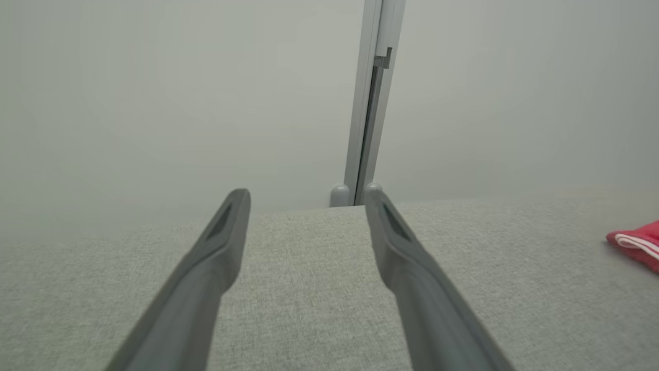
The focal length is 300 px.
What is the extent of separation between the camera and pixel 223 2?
0.420m

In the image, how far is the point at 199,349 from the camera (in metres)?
0.064

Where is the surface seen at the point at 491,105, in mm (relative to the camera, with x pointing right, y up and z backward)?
(324, 161, -615)

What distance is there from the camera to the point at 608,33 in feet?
1.966

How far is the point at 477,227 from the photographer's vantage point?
290mm

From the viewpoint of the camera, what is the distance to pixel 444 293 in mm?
67

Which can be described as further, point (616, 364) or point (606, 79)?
point (606, 79)

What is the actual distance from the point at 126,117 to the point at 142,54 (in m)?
0.103

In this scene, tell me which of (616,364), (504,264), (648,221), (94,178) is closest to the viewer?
(616,364)

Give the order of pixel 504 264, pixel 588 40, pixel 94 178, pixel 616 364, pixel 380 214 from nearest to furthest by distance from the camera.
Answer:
pixel 380 214
pixel 616 364
pixel 504 264
pixel 94 178
pixel 588 40

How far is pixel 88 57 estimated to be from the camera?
1.331ft

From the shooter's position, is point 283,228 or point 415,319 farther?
point 283,228

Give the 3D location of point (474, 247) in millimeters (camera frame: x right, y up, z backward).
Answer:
(121, -51, -258)

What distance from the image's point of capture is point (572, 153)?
0.732m

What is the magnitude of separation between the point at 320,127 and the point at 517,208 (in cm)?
33.4

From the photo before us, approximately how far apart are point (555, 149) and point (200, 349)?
86.0 cm

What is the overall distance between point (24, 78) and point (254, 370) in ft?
1.740

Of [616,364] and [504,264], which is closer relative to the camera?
[616,364]

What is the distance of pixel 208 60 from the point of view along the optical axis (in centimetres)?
44.9

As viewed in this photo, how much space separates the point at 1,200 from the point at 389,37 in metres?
0.707

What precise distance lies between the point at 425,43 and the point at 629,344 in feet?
1.593

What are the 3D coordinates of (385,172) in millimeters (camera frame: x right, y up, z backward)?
(115, 27, -629)

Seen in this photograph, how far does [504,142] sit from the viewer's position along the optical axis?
667 mm
